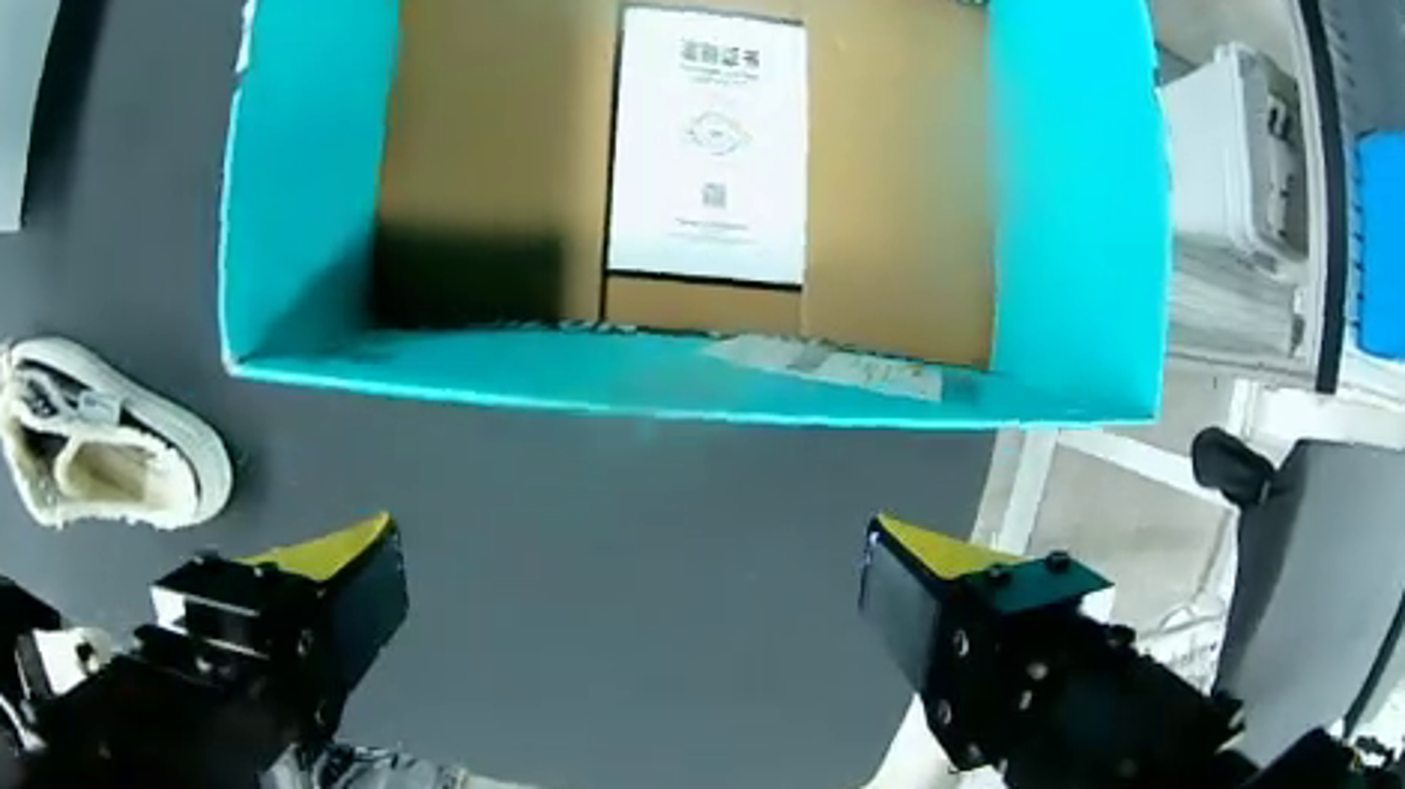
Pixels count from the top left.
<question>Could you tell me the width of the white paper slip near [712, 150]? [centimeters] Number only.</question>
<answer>11.4</answer>
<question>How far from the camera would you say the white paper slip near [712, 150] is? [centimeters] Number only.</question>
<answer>35.7</answer>
